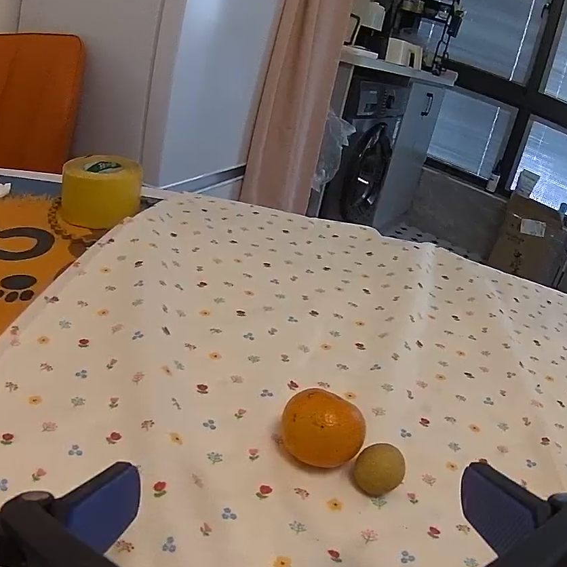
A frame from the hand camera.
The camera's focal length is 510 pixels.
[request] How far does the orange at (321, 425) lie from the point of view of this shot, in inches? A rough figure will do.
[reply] 10 inches
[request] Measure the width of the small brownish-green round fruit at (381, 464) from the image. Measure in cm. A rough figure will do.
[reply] 3 centimeters
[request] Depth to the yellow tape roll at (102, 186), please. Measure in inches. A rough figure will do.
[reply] 16 inches
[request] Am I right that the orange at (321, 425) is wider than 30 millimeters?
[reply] Yes
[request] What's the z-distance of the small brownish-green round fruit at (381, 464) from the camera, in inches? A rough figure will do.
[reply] 10 inches
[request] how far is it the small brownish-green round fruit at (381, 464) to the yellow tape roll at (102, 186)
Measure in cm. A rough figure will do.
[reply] 35 centimeters
